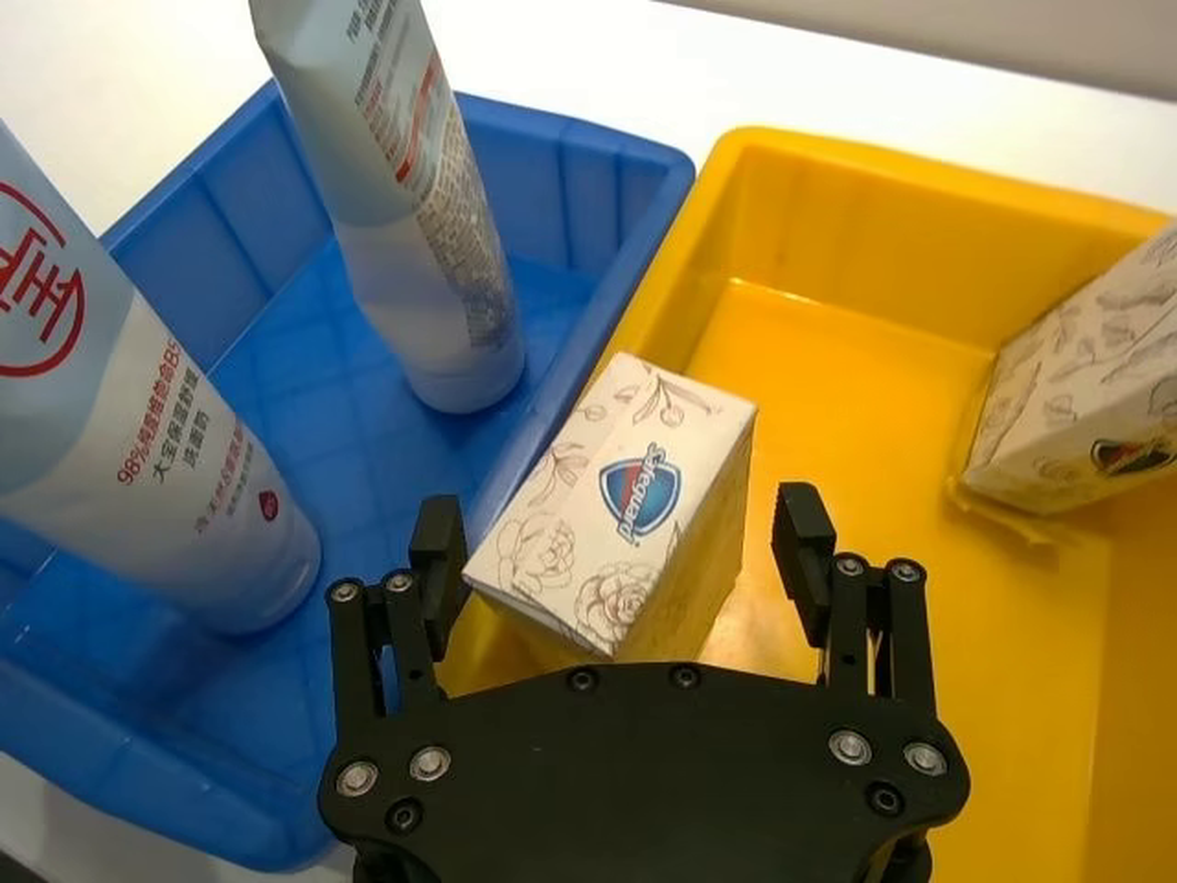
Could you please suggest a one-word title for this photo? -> Sorting
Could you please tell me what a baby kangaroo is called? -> A joey
Can you estimate how wide the blue emblem @ (617, 499) actually is? -> 1.4 centimeters.
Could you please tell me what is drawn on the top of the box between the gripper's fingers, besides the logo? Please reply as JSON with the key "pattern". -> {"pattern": "line drawings of flowers and leaves"}
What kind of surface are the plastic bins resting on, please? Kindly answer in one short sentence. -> The bins are resting on a white surface.
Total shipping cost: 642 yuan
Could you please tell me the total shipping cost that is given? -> 642 yuan
What's the distance from my viewpoint to the small yellow bin @ (883, 258)? -> 26.4 centimeters.
